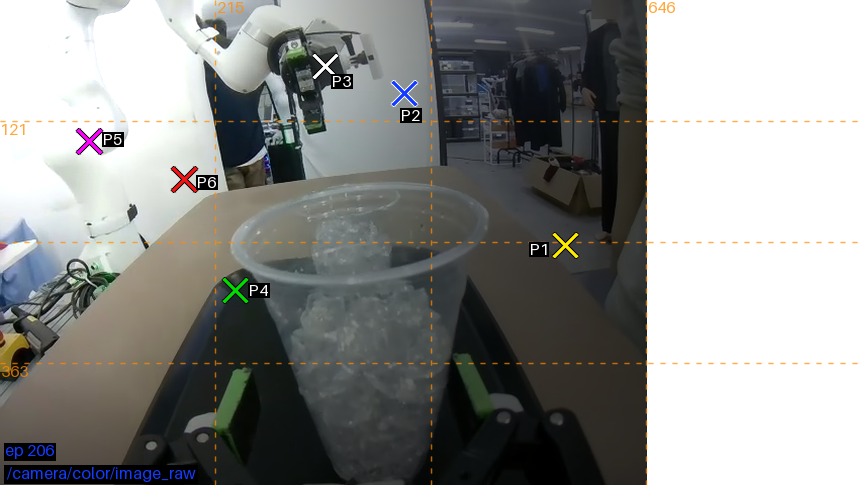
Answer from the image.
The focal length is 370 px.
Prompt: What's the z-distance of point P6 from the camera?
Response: About 1.76 m.

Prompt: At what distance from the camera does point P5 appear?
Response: About 0.59 m.

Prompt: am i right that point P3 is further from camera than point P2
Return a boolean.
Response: False

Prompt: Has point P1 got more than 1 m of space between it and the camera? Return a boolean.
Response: True

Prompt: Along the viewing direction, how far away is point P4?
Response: About 0.39 m.

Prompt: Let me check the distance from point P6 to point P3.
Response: About 1.46 m.

